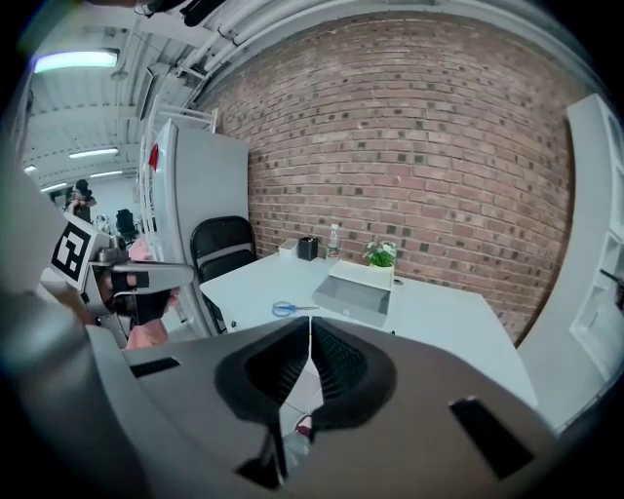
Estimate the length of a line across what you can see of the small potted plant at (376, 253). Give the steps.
True size ≈ 13.5 cm
Opposite edges: (365, 252), (395, 257)
Size in pixels = √((395 - 365)² + (257 - 252)²) = 30 px
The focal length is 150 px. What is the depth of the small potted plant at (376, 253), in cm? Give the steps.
Depth = focal length · true size / size in pixels = 150 · 13.5 / 30 = 67.5 cm
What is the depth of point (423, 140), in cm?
49.2
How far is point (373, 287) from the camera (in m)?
0.501
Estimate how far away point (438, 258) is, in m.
0.588
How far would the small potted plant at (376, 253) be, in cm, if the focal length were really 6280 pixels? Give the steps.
Depth = focal length · true size / size in pixels = 6280 · 13.5 / 30 = 2826.0 cm
